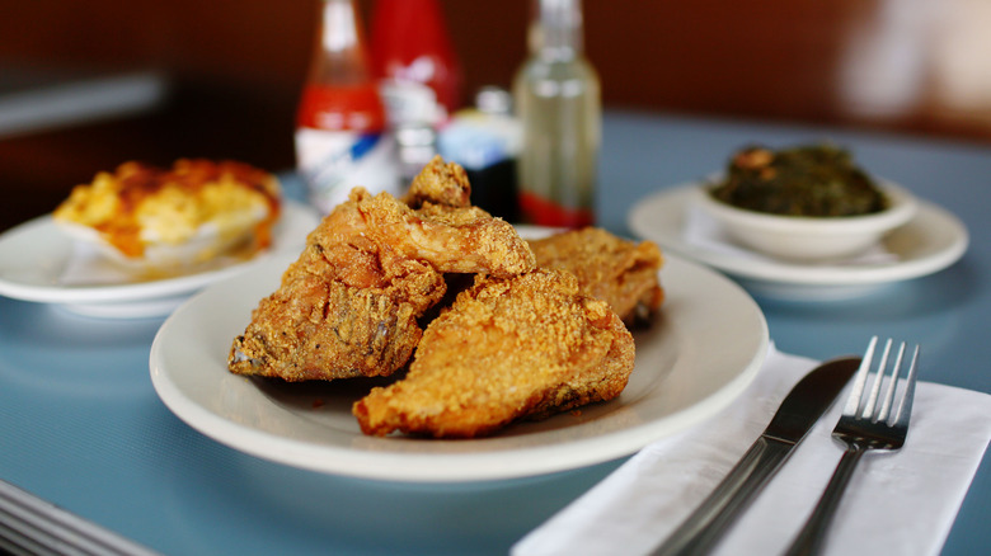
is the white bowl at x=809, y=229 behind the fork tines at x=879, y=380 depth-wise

yes

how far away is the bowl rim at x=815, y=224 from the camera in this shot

66.7cm

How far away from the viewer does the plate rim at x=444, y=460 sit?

40.9cm

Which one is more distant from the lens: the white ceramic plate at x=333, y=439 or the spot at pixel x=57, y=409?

the spot at pixel x=57, y=409

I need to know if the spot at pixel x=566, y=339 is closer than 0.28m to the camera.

no

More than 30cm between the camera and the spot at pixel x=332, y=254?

yes

